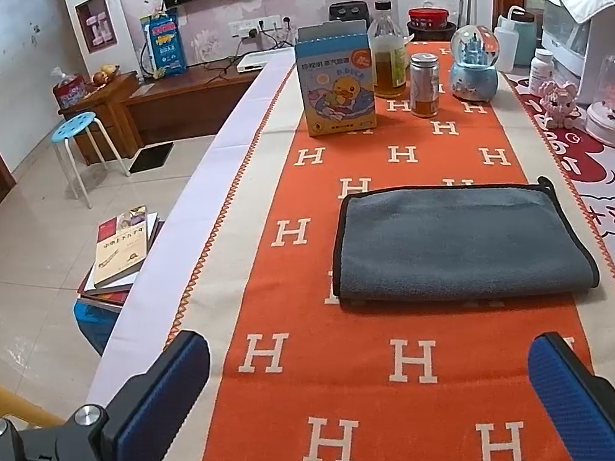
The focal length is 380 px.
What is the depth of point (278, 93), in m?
0.82
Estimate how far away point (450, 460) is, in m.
0.28
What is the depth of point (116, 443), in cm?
5.7
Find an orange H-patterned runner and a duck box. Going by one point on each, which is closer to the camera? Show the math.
Orange H-patterned runner: at (404, 365), depth ≈ 34.8 cm
Duck box: at (337, 87), depth ≈ 60.4 cm
Depths: 34.8 < 60.4
Closer: orange H-patterned runner
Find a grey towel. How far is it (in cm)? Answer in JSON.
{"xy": [463, 241], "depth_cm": 44.2}
